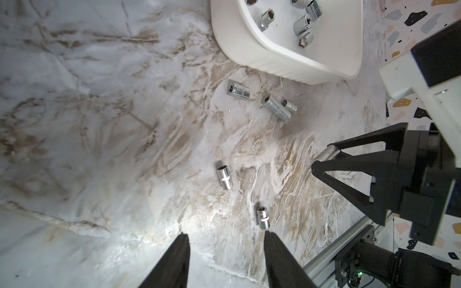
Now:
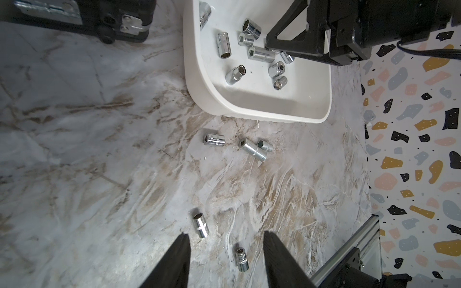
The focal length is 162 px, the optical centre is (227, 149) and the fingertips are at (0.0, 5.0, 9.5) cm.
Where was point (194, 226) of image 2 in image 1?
[218, 178]
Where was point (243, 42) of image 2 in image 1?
out of view
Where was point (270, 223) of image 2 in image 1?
[290, 187]
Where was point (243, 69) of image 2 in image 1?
[272, 14]
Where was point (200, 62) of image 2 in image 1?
out of view
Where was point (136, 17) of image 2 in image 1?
out of view
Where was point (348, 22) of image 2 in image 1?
out of view
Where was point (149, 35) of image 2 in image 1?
out of view
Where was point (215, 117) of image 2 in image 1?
[240, 69]
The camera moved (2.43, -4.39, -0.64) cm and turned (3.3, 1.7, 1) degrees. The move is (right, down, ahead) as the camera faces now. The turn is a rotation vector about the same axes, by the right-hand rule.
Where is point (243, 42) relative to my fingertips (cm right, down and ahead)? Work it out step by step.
In image 1: out of view, so can't triangulate
Depth by eye ~ 23.7 cm
Right of the camera ~ 2.3 cm
Down from the camera ~ -14.8 cm
From the fingertips = (right, down, depth) - fingertips = (2.3, -14.8, 23.7) - (0.0, 5.0, 9.5) = (2.3, -19.8, 14.2) cm
Is that point where the fingertips would close? no
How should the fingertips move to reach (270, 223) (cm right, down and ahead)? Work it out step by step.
In image 1: (290, 187)
Lens distortion: small, but non-square pixels can throw off triangulation
Depth by eye ~ 27.2 cm
Right of the camera ~ 7.1 cm
Down from the camera ~ 11.5 cm
From the fingertips = (right, down, depth) - fingertips = (7.1, 11.5, 27.2) - (0.0, 5.0, 9.5) = (7.1, 6.5, 17.7) cm
Is that point where the fingertips would close? no
